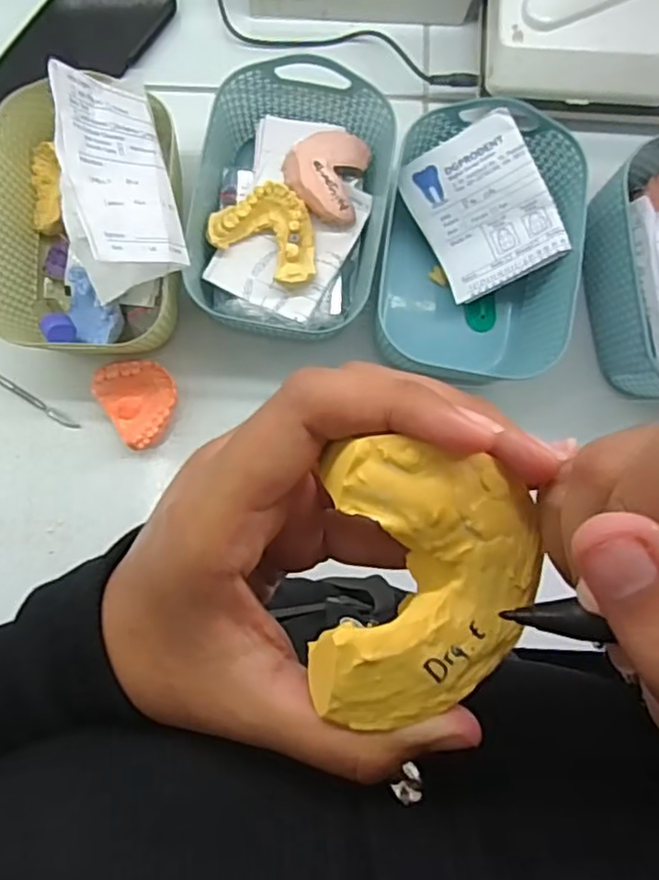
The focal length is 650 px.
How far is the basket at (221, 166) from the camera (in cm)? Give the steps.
Endpoints: (292, 54), (292, 338)
Actual span ≈ 19.2 cm
Span in pixels = 338 − 54 = 284 px
Distance from the camera = focal length × actual span ÷ span in pixels = 650 × 19.2 ÷ 284 = 43.9 cm
